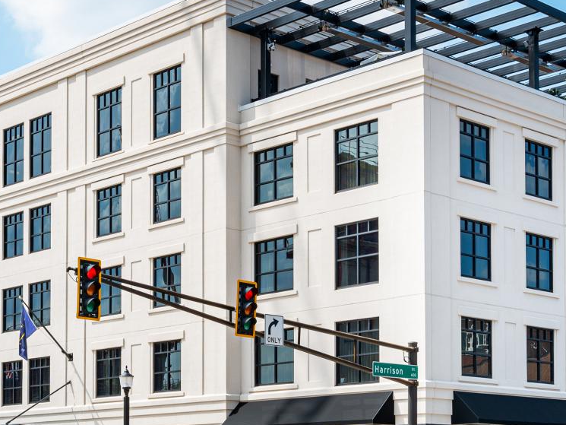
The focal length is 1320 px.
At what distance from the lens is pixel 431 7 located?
44368 mm

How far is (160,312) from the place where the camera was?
152 feet

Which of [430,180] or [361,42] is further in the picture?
[361,42]

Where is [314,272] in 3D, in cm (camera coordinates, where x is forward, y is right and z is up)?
(4244, 100, -193)

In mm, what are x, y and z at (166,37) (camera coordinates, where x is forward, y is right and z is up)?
(47402, -4176, 6223)

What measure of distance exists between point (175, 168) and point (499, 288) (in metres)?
12.5

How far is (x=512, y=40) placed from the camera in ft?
156

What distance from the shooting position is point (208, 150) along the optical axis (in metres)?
45.5

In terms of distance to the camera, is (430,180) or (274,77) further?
(274,77)

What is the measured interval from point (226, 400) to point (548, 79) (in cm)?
1942

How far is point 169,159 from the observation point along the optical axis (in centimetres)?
4684

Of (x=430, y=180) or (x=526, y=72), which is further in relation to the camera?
(x=526, y=72)

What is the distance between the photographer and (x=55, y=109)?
171ft

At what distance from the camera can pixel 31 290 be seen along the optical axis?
171 feet

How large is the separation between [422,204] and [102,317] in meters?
15.0

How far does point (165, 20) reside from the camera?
47.2 m

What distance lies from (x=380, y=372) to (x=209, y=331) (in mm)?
12583

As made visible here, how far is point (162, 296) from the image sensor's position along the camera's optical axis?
47905 millimetres

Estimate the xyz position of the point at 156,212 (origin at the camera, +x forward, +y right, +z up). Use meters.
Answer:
(47.55, -4.54, 0.00)

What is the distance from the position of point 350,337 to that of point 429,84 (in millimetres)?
11120

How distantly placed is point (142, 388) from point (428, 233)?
13.2 m
